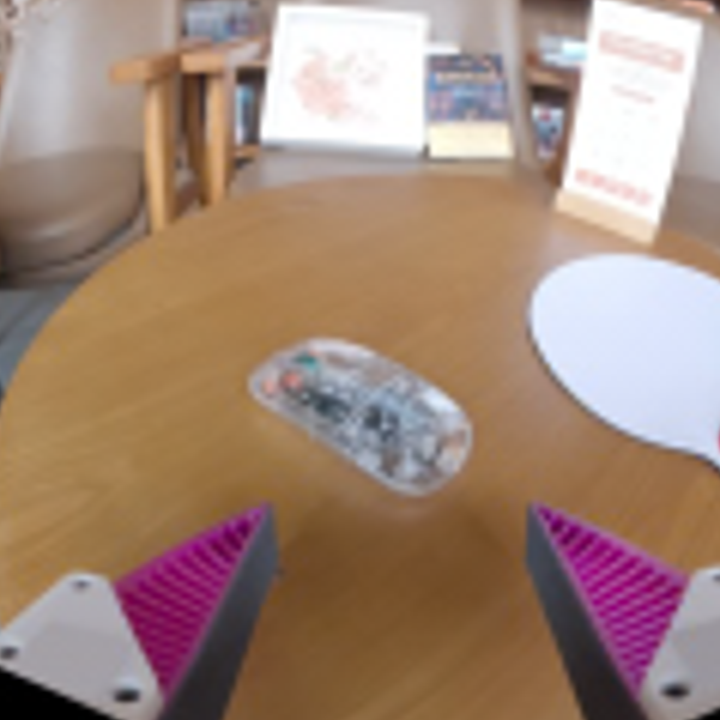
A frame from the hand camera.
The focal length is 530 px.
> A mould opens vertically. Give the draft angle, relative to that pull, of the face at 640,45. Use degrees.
0
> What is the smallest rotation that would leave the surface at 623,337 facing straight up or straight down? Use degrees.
0
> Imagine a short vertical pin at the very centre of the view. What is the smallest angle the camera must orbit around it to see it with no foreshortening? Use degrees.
40
